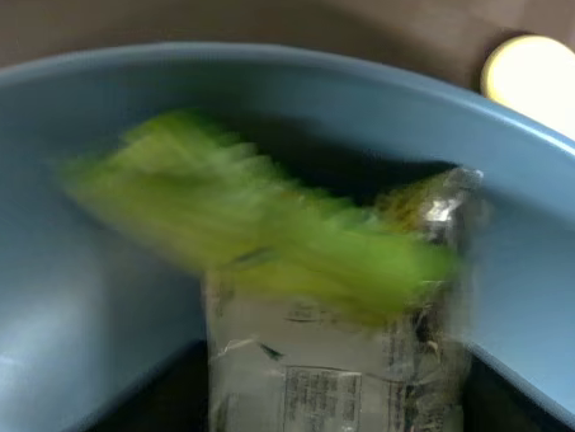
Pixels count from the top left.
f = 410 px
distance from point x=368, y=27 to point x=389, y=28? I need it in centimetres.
Estimated: 0.5 cm.
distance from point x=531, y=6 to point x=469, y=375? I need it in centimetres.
Estimated: 8.8 cm.
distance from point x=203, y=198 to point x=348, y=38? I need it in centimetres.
Estimated: 6.1 cm.
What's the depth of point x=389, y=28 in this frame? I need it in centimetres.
Looks like 9.9 cm.
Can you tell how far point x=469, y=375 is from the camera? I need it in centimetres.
It's 7.3 cm away.
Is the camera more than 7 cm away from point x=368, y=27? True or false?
True
